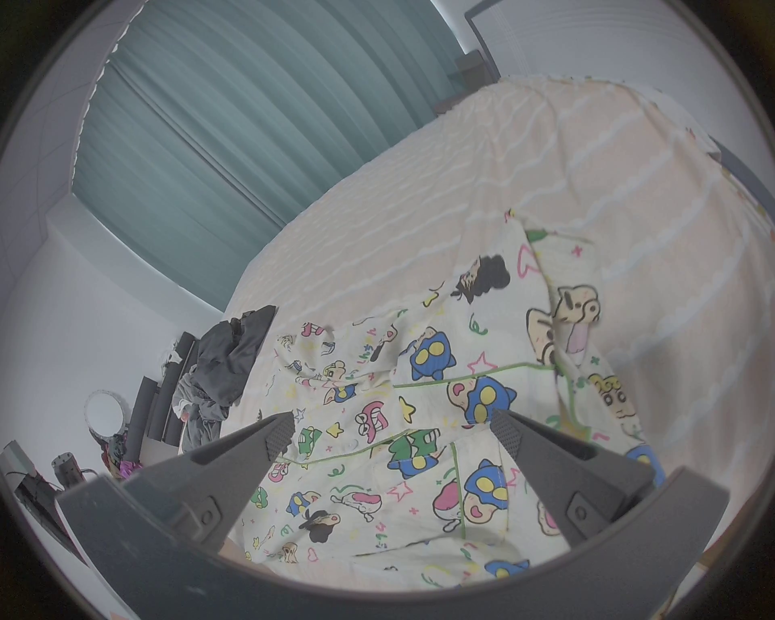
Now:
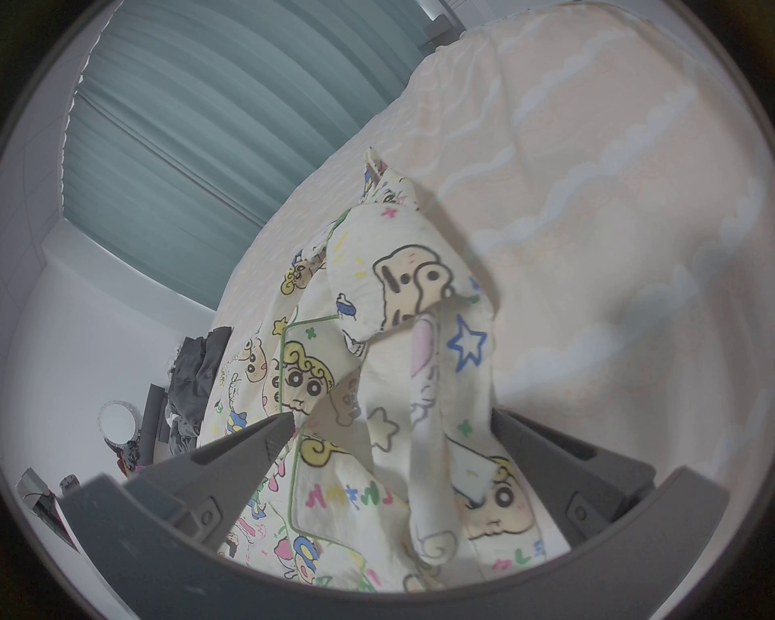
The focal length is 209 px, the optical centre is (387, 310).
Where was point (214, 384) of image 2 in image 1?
[256, 361]
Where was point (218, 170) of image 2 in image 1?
[244, 164]
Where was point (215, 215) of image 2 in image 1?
[232, 209]
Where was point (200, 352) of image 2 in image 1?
[231, 333]
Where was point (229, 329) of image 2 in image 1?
[274, 309]
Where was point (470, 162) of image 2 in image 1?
[539, 185]
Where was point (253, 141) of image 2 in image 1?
[284, 141]
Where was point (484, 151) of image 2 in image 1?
[547, 180]
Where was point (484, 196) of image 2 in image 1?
[554, 206]
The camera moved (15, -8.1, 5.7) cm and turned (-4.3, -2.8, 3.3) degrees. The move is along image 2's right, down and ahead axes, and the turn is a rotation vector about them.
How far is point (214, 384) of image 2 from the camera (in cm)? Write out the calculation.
In image 1: (256, 361)
Lens distortion: too large to triangulate
Depth by eye ≈ 42.3 cm
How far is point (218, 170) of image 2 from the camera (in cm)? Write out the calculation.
In image 1: (244, 164)
Lens distortion: too large to triangulate
Depth by eye ≈ 102.7 cm
